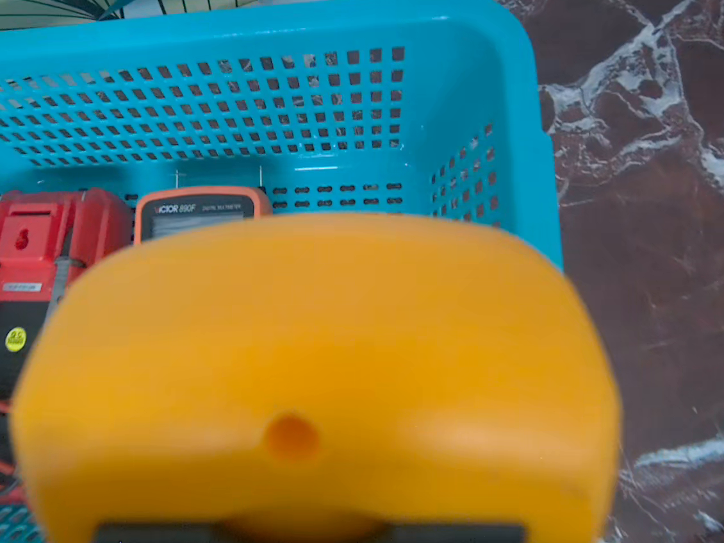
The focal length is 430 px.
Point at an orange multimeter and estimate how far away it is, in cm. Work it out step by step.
Position in the image: (182, 209)
Edges: (137, 220), (264, 192)
Apparent size = √((264 − 137)² + (220 − 192)²) = 130 px
True size ≈ 7.6 cm
Depth = focal length × true size ÷ apparent size = 430 × 7.6 ÷ 130 = 25.1 cm
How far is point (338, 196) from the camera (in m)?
0.29
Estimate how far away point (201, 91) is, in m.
0.23
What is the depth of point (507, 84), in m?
0.18
